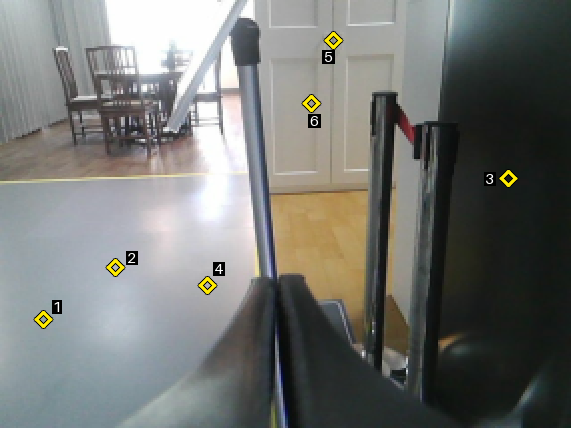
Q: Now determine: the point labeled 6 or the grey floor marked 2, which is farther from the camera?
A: The point labeled 6, it's more distant.
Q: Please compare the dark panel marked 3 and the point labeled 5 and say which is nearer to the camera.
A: Going with the dark panel marked 3.
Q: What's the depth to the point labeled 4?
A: The camera is 196 centimetres from the point labeled 4.
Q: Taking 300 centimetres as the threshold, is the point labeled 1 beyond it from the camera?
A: No
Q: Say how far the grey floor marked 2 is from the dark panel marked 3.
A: It's about 177 centimetres.
